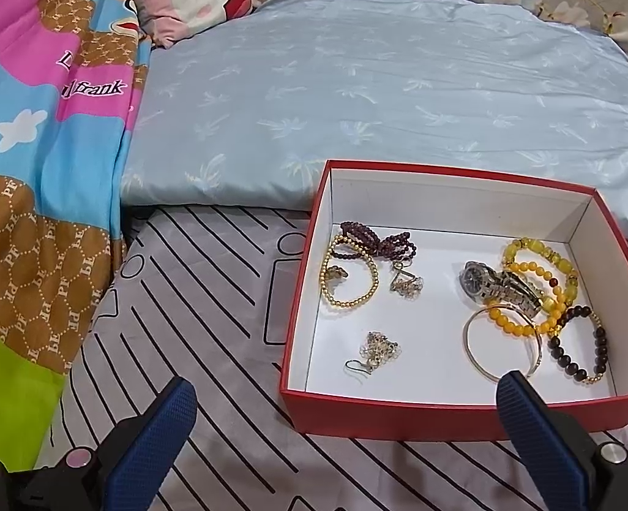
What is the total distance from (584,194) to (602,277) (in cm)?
7.2

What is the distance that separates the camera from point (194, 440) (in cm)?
20.2

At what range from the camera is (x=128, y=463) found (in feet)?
0.21

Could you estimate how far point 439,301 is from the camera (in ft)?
0.86

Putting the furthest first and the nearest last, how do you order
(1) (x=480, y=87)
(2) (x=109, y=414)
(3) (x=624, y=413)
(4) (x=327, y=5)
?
(4) (x=327, y=5), (1) (x=480, y=87), (2) (x=109, y=414), (3) (x=624, y=413)

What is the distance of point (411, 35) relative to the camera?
61.5cm

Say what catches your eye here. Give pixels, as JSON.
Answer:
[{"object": "thin gold bead bracelet", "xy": [351, 278]}]

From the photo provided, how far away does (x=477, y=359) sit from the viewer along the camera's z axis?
0.747 feet

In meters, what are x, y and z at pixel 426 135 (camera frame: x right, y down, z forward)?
(0.112, -0.122, 0.355)

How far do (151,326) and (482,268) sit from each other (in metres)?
0.25

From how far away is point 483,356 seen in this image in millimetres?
229

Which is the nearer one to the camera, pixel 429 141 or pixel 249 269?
pixel 249 269

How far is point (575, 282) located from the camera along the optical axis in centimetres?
25.4

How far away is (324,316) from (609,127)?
49.1 centimetres

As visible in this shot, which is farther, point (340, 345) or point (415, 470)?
point (340, 345)

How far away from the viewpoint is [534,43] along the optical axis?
0.64 m

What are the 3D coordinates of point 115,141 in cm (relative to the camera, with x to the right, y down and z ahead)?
(-21.3, -12.2, 35.0)

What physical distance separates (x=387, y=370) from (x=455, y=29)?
761 millimetres
